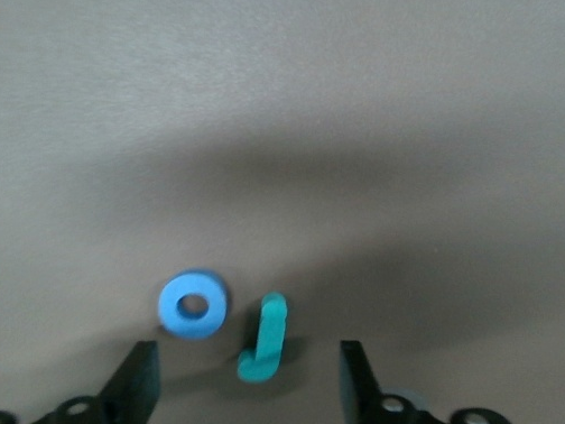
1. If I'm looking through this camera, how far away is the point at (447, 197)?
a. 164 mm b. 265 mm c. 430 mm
a. 164 mm
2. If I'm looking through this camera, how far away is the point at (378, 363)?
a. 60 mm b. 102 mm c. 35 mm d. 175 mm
d. 175 mm
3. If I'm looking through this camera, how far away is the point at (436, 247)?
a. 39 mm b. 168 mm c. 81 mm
b. 168 mm
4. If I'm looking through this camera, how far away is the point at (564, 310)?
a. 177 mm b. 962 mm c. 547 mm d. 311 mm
a. 177 mm
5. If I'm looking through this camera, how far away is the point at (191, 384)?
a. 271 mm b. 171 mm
b. 171 mm
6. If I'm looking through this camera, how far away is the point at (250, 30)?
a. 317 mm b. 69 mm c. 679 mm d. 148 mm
d. 148 mm
